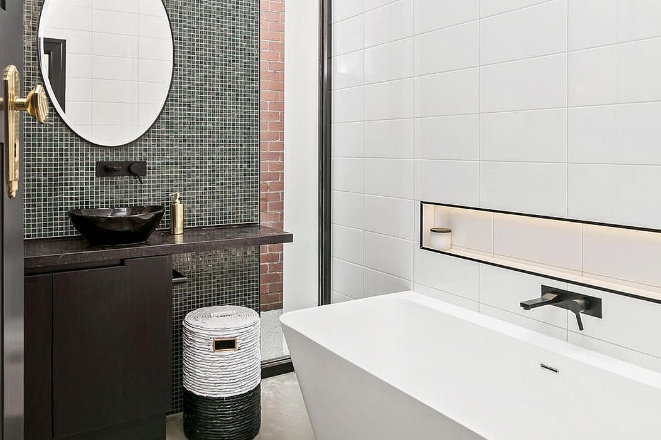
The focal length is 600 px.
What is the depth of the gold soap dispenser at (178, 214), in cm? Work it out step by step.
Opposite edges: (177, 191), (177, 237)
Actual span ~ 23.2 cm
Apparent span = 237 - 191 = 46 px
Depth = focal length * actual span / apparent span = 600 * 23.2 / 46 = 302.6 cm
